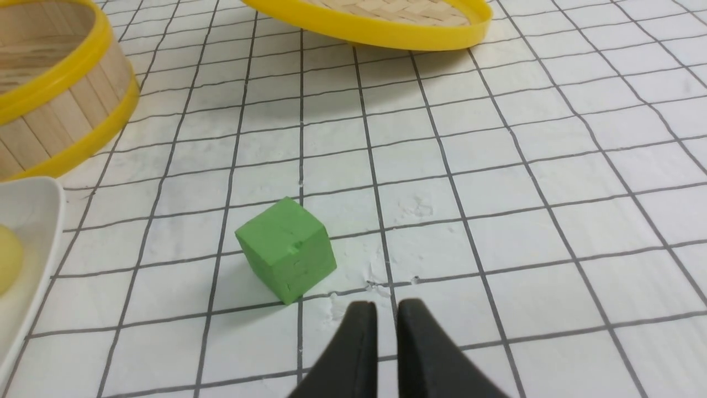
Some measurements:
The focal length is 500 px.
* **camera-to-spot at (582, 53) distance (inches):** 16.1
* **depth reading for the green cube located at (285, 249) (inches):** 9.7
* **dist the green cube located at (285, 249) to the spot at (95, 40) (inches):** 10.1
* **measured depth of the spot at (492, 235) (inches):** 11.2
* **closest between the spot at (519, 172) and the spot at (95, 40):** spot at (519, 172)
* **3D dist the spot at (492, 235) to the spot at (519, 172) (inches):** 2.3
* **the spot at (188, 34) or the spot at (642, 40) in front:** spot at (642, 40)
* **the spot at (9, 247) depth value (inches):** 11.2
